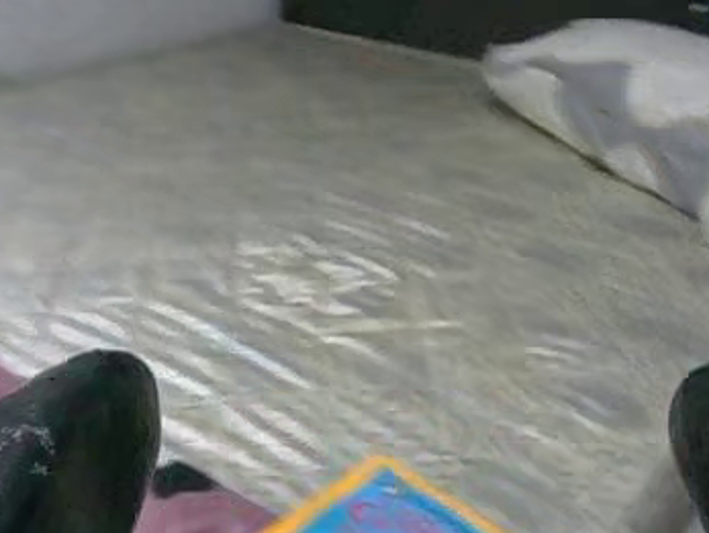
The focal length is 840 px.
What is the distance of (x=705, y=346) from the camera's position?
0.777m

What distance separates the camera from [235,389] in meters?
0.702

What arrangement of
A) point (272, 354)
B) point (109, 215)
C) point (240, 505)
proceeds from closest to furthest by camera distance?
point (240, 505)
point (272, 354)
point (109, 215)

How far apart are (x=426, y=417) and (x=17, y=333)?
39.0cm

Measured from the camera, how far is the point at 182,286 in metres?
0.853

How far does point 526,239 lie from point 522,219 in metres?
0.051

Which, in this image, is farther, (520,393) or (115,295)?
(115,295)

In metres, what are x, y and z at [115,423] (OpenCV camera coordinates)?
(-0.026, 0.017, 0.088)

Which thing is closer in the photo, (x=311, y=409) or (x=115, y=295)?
(x=311, y=409)

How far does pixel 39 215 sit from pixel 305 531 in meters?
0.621

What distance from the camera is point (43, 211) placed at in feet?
3.279

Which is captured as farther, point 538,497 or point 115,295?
point 115,295

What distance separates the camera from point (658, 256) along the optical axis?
0.931 meters

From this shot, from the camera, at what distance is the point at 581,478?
61.5 cm

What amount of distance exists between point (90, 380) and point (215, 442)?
57.6 centimetres

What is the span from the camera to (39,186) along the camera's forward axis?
3.473 ft

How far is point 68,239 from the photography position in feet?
3.076

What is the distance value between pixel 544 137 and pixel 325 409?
717 mm

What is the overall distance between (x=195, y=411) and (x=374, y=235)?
35.6 cm

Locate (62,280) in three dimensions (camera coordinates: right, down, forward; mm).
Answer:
(-300, 16, 856)

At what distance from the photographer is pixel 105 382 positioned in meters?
0.089

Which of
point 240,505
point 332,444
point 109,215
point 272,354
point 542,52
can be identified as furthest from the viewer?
point 542,52

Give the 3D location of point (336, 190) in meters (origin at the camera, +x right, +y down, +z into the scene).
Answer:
(-0.024, -0.093, 1.066)
